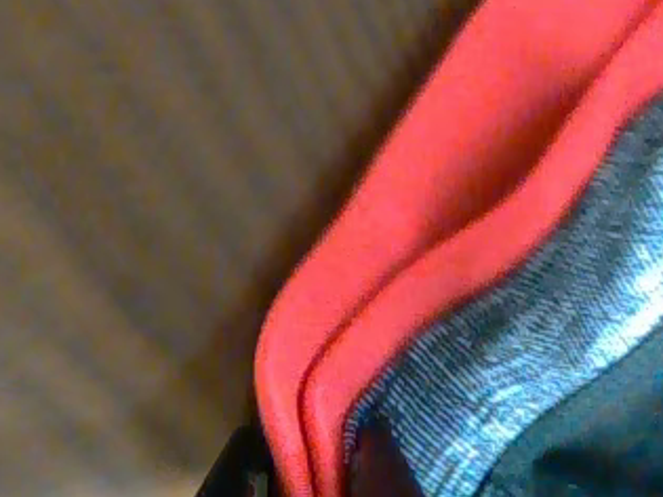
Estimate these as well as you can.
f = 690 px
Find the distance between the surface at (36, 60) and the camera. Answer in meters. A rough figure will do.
Around 0.07 m.
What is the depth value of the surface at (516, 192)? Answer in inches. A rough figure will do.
Around 4 in.
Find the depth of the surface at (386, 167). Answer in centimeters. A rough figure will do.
Around 9 cm.
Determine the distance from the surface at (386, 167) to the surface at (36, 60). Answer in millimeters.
Around 46 mm.
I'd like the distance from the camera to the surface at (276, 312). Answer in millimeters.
Around 91 mm.
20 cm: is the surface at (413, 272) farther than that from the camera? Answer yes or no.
No.
